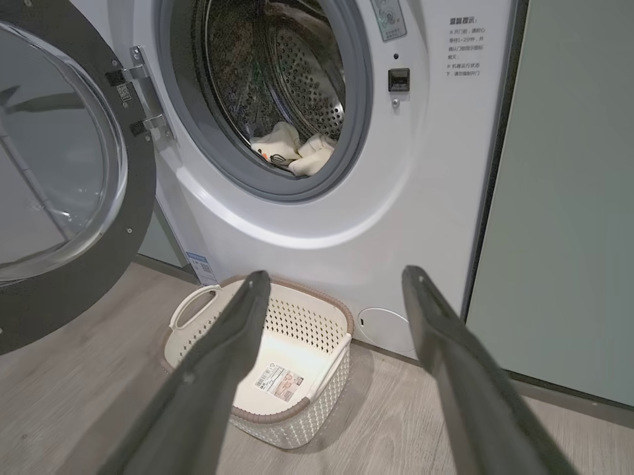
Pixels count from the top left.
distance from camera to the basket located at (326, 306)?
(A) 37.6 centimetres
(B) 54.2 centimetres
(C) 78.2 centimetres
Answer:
B
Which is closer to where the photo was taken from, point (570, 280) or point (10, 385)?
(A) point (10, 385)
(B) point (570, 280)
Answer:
B
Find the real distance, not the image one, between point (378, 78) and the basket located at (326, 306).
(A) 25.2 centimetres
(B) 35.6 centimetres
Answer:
B
